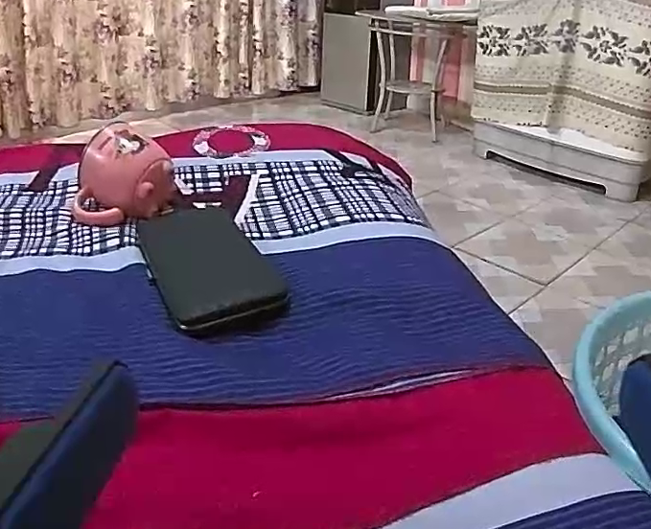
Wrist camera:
Operator: What distance separates the spot at pixel (196, 14) from the camera?
A: 56 centimeters
B: 123 centimeters
C: 270 centimeters
D: 26 centimeters
Robot: C: 270 centimeters
Operator: What's the distance between the spot at pixel (196, 14) and the spot at pixel (178, 329)?
A: 270 centimeters
B: 535 centimeters
C: 2103 centimeters
D: 1060 centimeters
Robot: A: 270 centimeters
Operator: How far does the camera sit from the spot at pixel (649, 335)?
A: 10 centimeters
B: 42 centimeters
C: 5 centimeters
D: 20 centimeters
Robot: B: 42 centimeters
Operator: Is the spot at pixel (448, 413) farther from the camera than the spot at pixel (524, 508), or is it the other way around?
A: the spot at pixel (524, 508)
B: the spot at pixel (448, 413)
Robot: B: the spot at pixel (448, 413)
Operator: For this image, determine the depth of the spot at pixel (336, 452).
A: 29 centimeters
B: 17 centimeters
Robot: A: 29 centimeters
